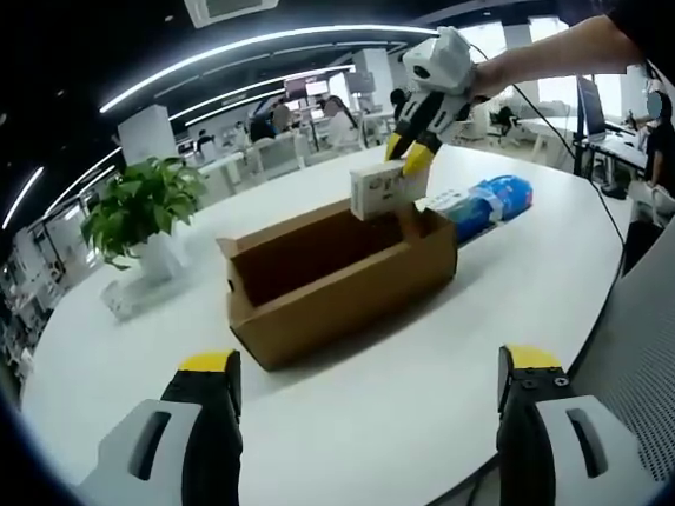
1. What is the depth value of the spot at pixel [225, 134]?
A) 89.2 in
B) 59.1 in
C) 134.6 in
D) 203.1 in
D) 203.1 in
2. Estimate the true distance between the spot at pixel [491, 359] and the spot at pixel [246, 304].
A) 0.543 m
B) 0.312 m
B) 0.312 m
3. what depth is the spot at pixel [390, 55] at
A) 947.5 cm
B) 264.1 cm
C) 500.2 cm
C) 500.2 cm
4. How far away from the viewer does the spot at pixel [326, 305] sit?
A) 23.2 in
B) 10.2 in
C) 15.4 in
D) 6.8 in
B) 10.2 in
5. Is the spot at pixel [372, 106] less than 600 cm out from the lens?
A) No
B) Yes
B) Yes
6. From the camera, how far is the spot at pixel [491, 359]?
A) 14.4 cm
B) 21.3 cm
B) 21.3 cm
